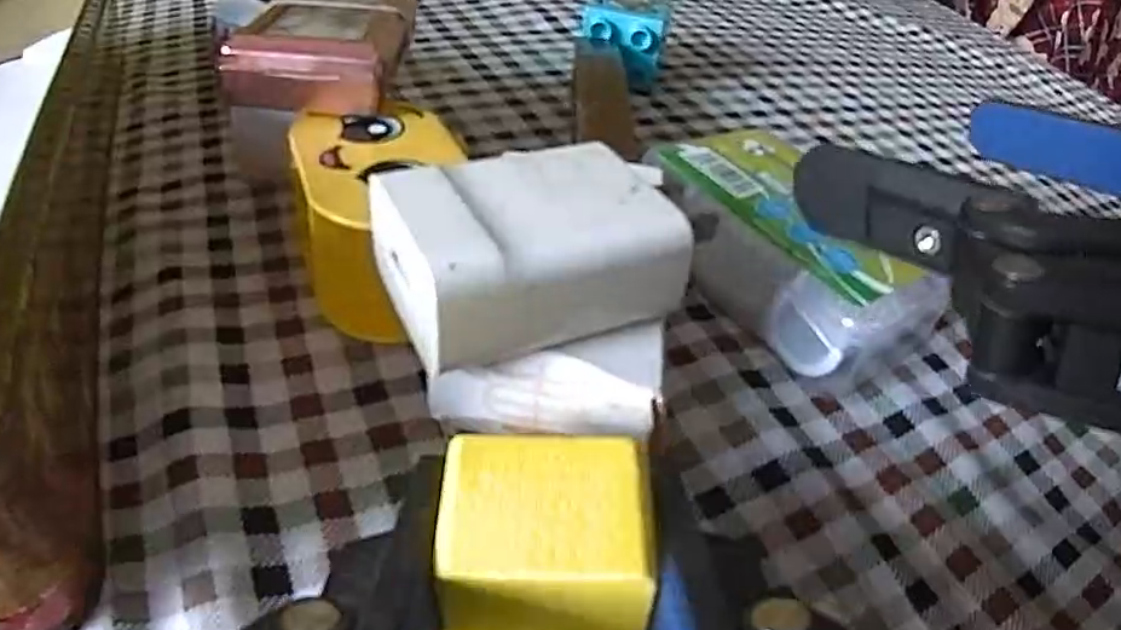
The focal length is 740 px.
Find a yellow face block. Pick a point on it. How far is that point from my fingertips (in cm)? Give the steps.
Where the fingertips would meet: pixel (542, 484), depth ≈ 13.1 cm
Yellow face block: pixel (548, 565), depth ≈ 9.2 cm
Forward = object depth - fingertip depth = 9.2 - 13.1 = -3.9 cm
Right of the fingertips ≈ 0.1 cm
Down from the fingertips ≈ 0.1 cm
Total distance = sqrt(forward^2 + right^2 + down^2) = sqrt((-3.9)^2 + 0.1^2 + 0.1^2) = 3.9 cm
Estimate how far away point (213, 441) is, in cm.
13.1
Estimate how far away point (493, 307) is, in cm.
11.2
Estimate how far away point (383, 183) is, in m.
0.12
